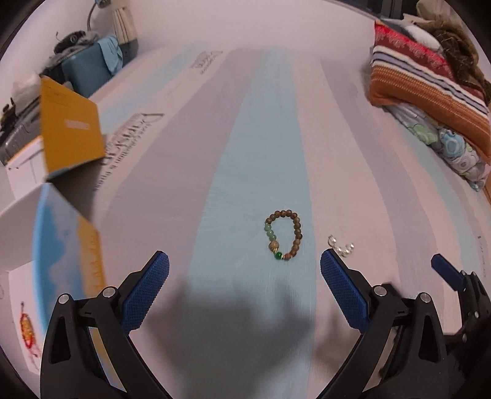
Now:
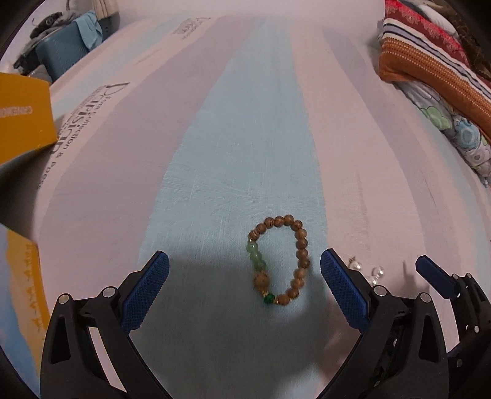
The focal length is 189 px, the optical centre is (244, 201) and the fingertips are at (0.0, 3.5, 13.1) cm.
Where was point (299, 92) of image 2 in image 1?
[299, 127]
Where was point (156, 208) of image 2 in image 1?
[206, 206]
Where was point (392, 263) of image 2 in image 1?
[362, 242]
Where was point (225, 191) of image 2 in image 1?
[250, 196]
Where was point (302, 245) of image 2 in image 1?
[297, 226]
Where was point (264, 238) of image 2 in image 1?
[275, 222]
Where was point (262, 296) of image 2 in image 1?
[274, 253]
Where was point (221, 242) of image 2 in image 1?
[249, 225]
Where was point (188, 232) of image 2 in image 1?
[229, 220]
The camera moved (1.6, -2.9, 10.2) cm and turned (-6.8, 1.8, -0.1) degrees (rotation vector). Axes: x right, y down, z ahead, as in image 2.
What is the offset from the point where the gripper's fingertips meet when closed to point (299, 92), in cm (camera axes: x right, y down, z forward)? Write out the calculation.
In image 1: (299, 127)
Lens distortion: too large to triangulate
Estimated depth: about 26.2 cm
Right of the camera: about 9.0 cm
Down from the camera: about -17.8 cm
Offset = (right, down, depth) - fingertips = (9.0, -17.8, 26.2) - (0.0, 3.5, 13.1) = (9.0, -21.3, 13.1) cm
Between the fingers? no
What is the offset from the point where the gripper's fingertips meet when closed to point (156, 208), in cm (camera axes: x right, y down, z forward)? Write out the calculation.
In image 1: (206, 206)
Lens distortion: too large to triangulate
Estimated depth: about 14.6 cm
Right of the camera: about -7.4 cm
Down from the camera: about 0.5 cm
Offset = (right, down, depth) - fingertips = (-7.4, 0.5, 14.6) - (0.0, 3.5, 13.1) = (-7.4, -3.0, 1.5) cm
Between the fingers? no
